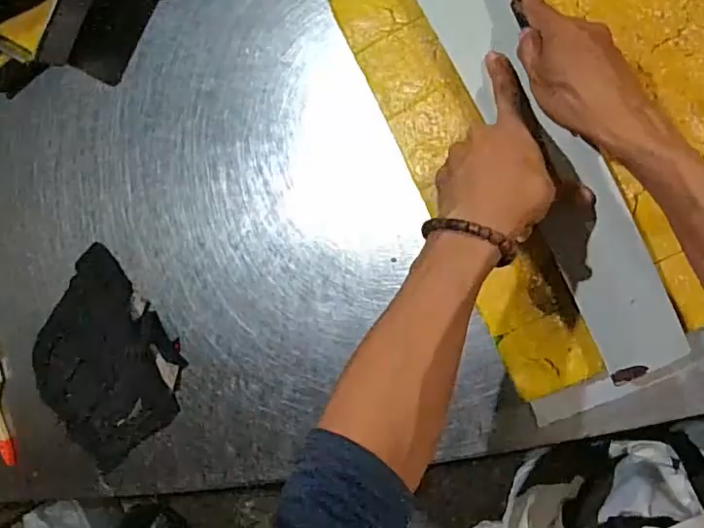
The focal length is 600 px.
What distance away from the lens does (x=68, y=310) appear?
0.72 m

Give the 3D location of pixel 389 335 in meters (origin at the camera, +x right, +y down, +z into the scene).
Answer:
(0.022, 0.042, 0.348)

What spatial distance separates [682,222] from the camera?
0.33 meters

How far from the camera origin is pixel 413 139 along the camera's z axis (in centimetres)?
51.2

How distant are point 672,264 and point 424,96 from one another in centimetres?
25.4

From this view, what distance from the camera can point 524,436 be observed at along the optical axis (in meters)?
0.52

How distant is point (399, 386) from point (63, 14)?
55.6 cm

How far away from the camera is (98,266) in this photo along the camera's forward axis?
0.70m

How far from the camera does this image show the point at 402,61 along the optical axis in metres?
0.51

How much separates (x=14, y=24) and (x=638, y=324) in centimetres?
75.5

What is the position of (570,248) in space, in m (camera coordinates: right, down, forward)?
(0.170, -0.014, 0.448)

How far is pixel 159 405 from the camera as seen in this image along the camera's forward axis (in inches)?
26.47

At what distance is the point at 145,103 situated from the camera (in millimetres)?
661

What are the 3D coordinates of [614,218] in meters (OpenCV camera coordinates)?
(0.201, -0.039, 0.431)

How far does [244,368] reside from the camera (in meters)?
0.63
